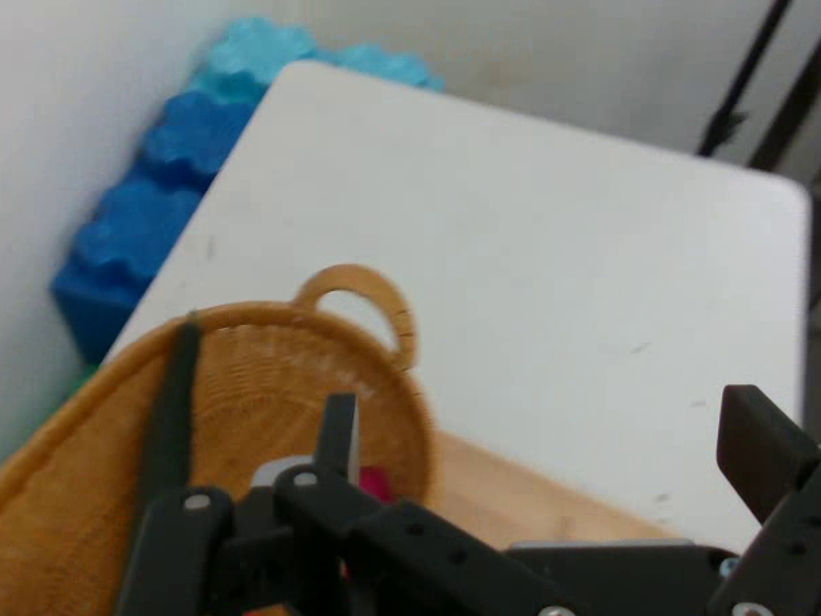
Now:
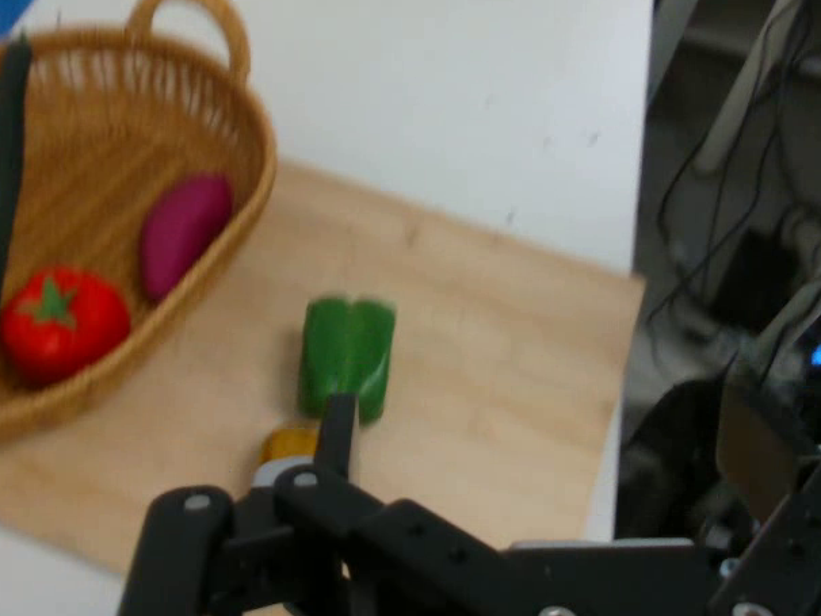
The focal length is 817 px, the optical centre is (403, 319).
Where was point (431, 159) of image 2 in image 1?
[583, 430]
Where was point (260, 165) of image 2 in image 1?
[420, 465]
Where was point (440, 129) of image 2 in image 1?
[591, 393]
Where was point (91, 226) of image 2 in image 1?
hidden
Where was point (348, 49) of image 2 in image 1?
[494, 295]
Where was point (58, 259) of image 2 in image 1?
hidden
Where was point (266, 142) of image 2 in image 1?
[428, 445]
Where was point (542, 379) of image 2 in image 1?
out of view
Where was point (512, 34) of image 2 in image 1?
[660, 277]
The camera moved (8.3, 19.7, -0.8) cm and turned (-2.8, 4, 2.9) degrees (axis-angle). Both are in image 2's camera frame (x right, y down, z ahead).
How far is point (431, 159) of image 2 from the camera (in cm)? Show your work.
In image 1: (583, 430)
Lens distortion: small
Corrected for the turn = (583, 430) rotated by (2.8, -4, -2.9) degrees = (528, 381)
Disparity in y = 381 − 159 = 222 px
Pixels from centre = 381 − 319 = 62 px
Depth = (focal length × move down − pixels from centre × move ahead) ÷ disparity = (817 × 19.7 − 62 × (-0.8)) ÷ 222 = (16094.9 − (-49.6)) ÷ 222 = 16144.5 ÷ 222 = 72.7 cm
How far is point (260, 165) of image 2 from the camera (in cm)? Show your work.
In image 1: (420, 465)
Lens distortion: small
Corrected for the turn = (420, 465) rotated by (2.8, -4, -2.9) degrees = (369, 425)
Disparity in y = 425 − 165 = 260 px
Pixels from centre = 425 − 319 = 106 px
Depth = (focal length × move down − pixels from centre × move ahead) ÷ disparity = (817 × 19.7 − 106 × (-0.8)) ÷ 260 = (16094.9 − (-84.8)) ÷ 260 = 16179.7 ÷ 260 = 62.2 cm
